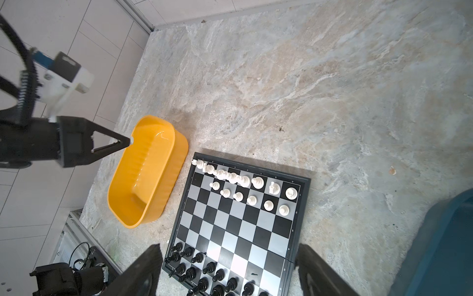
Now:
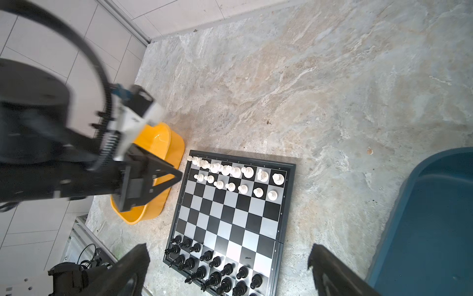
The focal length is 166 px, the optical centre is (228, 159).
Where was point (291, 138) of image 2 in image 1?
[305, 148]
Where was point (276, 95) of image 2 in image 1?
[290, 100]
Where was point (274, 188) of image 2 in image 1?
[285, 202]
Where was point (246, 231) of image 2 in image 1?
[253, 246]
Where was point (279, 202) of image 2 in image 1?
[291, 218]
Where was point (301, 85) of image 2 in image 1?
[319, 91]
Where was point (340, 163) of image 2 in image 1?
[358, 181]
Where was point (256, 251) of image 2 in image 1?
[264, 268]
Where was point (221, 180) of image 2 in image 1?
[227, 188]
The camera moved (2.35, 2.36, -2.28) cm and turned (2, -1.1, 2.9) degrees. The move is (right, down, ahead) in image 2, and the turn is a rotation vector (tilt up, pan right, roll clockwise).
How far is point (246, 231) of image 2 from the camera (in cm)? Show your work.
Same point in image 1: (253, 246)
Lens distortion: small, but non-square pixels can throw off triangulation
Estimated depth ≈ 30.4 cm
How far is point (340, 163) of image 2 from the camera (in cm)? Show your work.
Same point in image 1: (358, 181)
Lens distortion: small
With the camera's turn undone = (358, 181) rotated by (-2, 1.1, -2.9) degrees = (365, 180)
Shift in x = 365 - 340 = 25 px
Pixels from centre = 365 - 228 = 137 px
Depth = (focal length · move right - pixels from centre · move ahead) / shift = (166 · 2.35 - 137 · (-2.28)) / 25 = (390.1 - (-312.36)) / 25 = 702.46 / 25 = 28.1 cm
